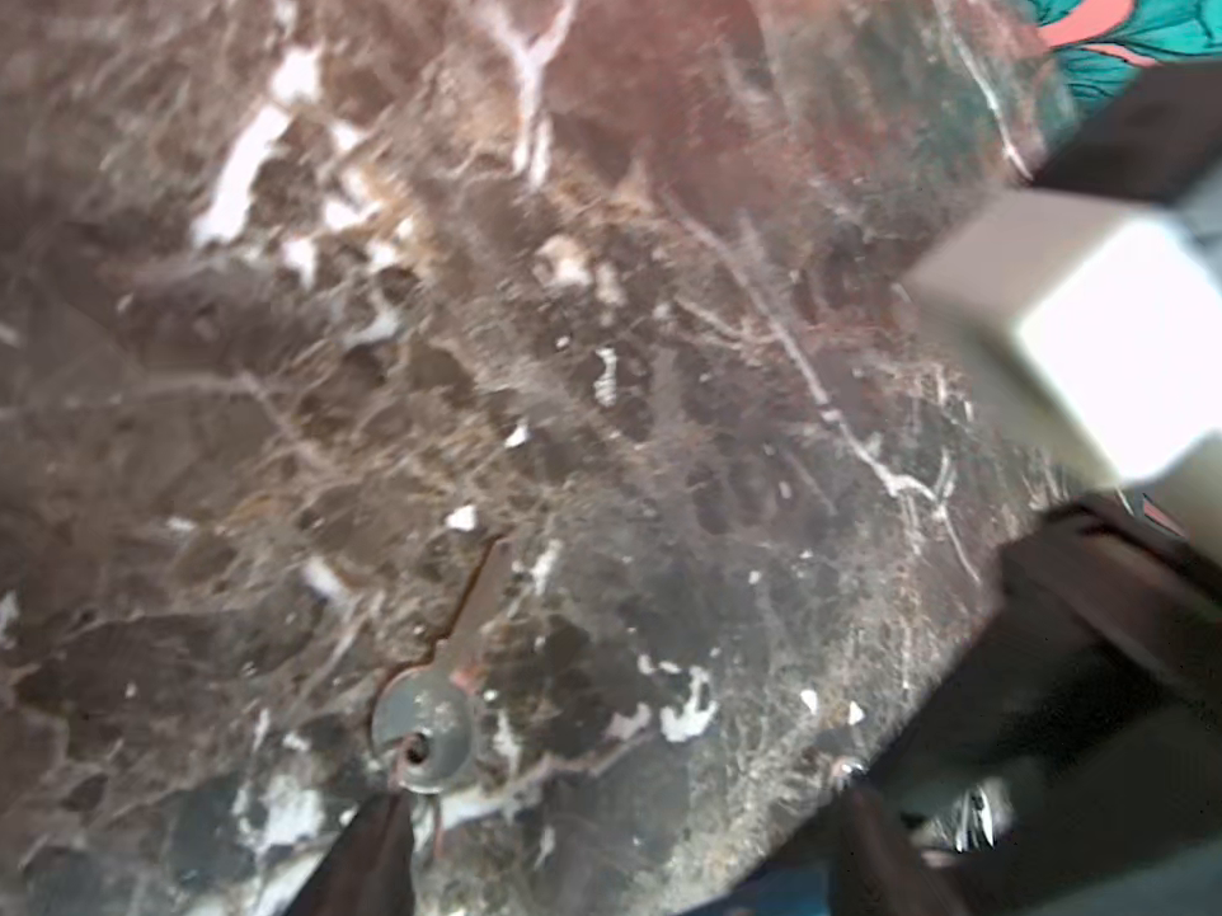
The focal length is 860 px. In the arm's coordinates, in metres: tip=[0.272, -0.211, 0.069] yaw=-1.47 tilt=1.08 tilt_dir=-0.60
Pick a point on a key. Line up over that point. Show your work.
Key: at (435, 720)
Where the gripper would land: (313, 781)
Gap right in the image ≈ 0.021 m
Gap up in the image ≈ 0.006 m
Image right, in the arm's axes = (cos(yaw), sin(yaw)) = (cos(-1.47), sin(-1.47)) = (0.101, -0.995)
Image up, in the arm's axes = (-sin(yaw), cos(yaw)) = (0.995, 0.101)
Move = gap right · image right + gap up · image up = 0.021 · (0.101, -0.995) + 0.006 · (0.995, 0.101) = (0.008, -0.020) m
New position = tip + move = (0.272, -0.211) + (0.008, -0.020) = (0.280, -0.231) m
Length of the move = √(0.008² + (-0.020)²) = 0.022 m
Already lined up (within 0.02 m)? 0.022 ≥ 0.02, so no
